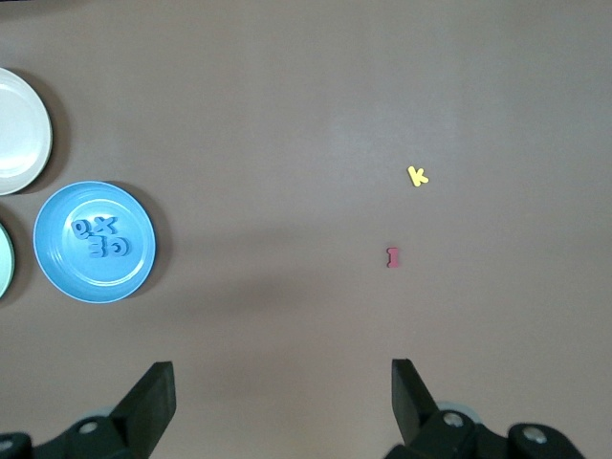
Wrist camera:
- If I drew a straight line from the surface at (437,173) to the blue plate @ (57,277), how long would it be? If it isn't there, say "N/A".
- 64.0 centimetres.
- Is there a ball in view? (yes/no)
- No.
